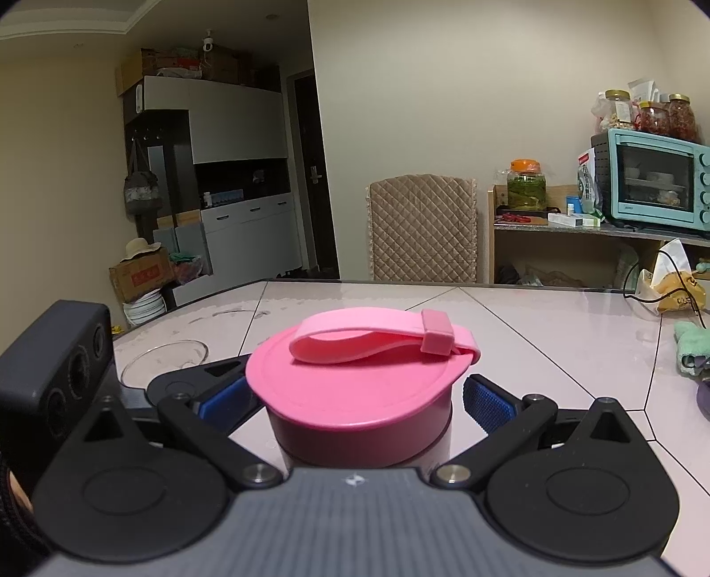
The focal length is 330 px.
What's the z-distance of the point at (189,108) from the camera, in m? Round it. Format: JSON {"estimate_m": 1.9}
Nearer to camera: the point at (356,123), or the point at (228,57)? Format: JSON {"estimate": "point at (356,123)"}
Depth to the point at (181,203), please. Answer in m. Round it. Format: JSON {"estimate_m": 2.2}
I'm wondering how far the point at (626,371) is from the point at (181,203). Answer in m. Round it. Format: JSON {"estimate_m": 2.7}
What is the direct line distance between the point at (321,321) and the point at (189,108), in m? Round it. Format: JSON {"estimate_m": 2.6}
